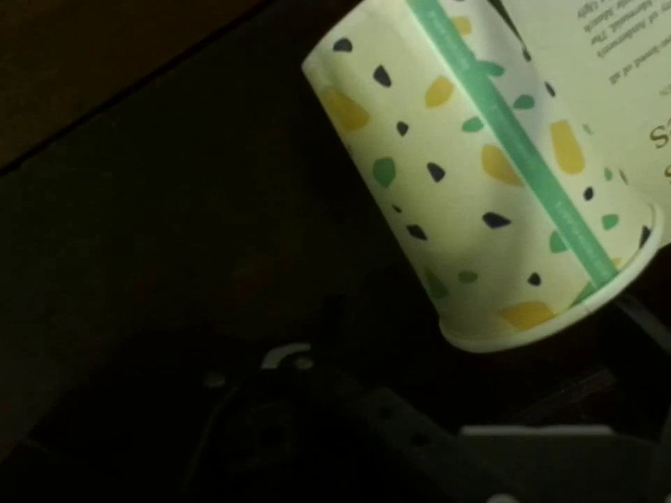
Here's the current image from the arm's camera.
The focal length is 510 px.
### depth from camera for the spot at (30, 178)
Roughly 8.9 inches from the viewpoint.

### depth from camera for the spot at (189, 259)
Roughly 9.3 inches from the viewpoint.

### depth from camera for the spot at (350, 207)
Roughly 8.9 inches from the viewpoint.

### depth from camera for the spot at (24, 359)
Roughly 10.1 inches from the viewpoint.

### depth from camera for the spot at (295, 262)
Roughly 9.3 inches from the viewpoint.

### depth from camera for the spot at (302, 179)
Roughly 8.7 inches from the viewpoint.

